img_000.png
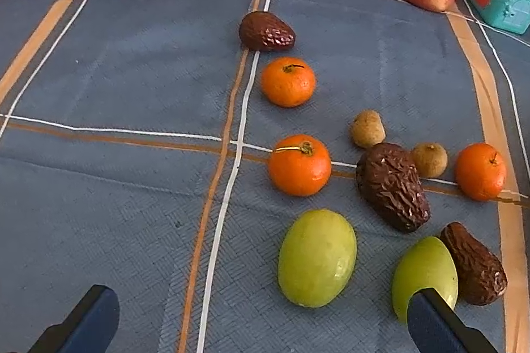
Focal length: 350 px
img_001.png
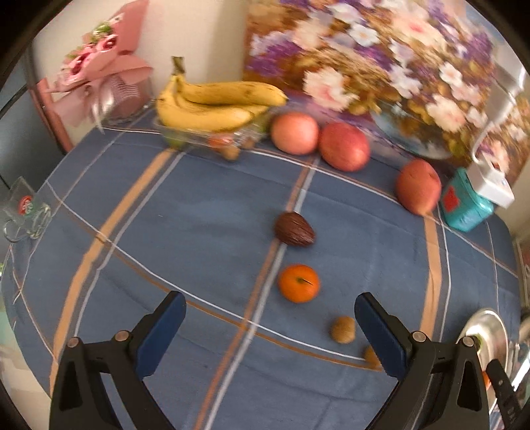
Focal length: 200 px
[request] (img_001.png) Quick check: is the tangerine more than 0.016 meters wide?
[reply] yes
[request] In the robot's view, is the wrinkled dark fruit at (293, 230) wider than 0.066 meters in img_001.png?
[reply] no
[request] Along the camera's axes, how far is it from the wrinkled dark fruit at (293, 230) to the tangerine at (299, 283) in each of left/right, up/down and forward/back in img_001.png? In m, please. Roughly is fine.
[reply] right 0.00 meters / down 0.05 meters / back 0.03 meters
